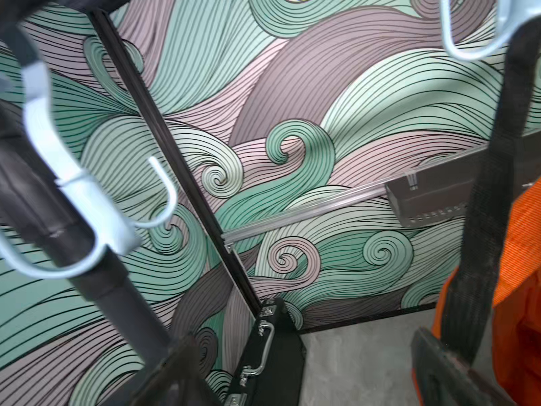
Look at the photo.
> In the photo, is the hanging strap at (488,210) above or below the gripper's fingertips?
Above
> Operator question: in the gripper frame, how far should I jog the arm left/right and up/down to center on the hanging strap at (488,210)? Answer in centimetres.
9.8 cm to the right, then 3.2 cm up
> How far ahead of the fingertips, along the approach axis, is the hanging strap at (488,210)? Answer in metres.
Around 0.045 m
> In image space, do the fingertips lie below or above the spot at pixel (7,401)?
Above
